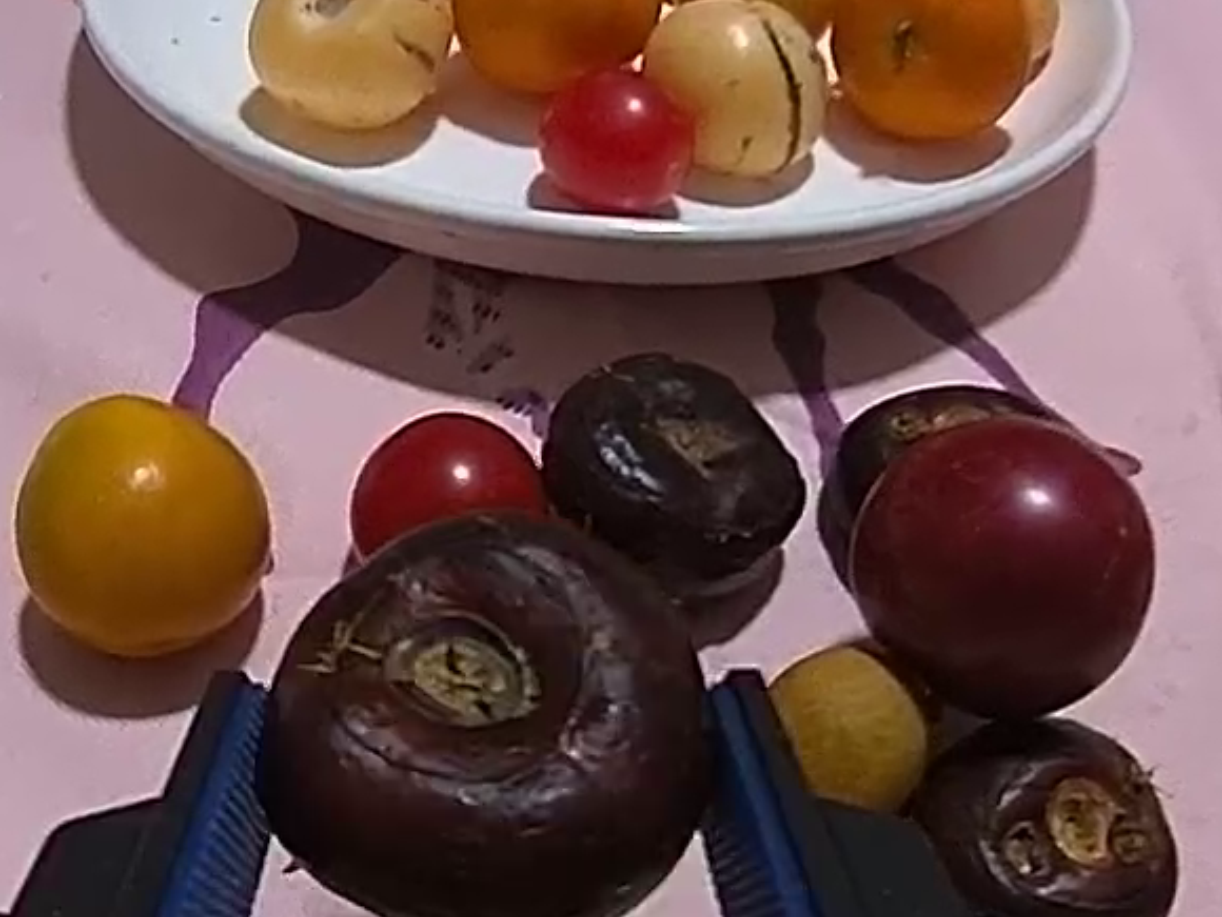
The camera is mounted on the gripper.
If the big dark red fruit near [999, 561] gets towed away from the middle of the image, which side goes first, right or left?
right

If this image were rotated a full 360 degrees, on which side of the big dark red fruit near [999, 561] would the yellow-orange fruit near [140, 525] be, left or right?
left

